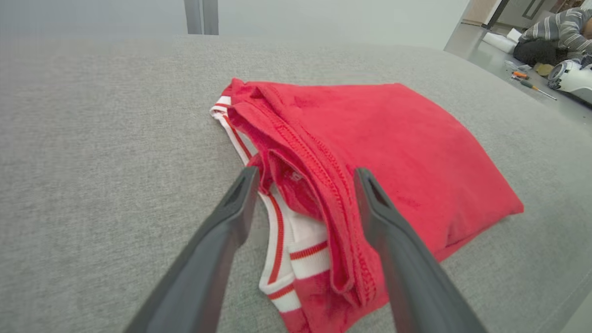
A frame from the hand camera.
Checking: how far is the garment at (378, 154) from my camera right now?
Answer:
164 millimetres
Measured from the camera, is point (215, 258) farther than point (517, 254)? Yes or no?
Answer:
no
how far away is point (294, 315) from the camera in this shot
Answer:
119 millimetres
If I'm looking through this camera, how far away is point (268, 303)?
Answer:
127 millimetres
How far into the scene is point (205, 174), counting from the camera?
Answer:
164 millimetres
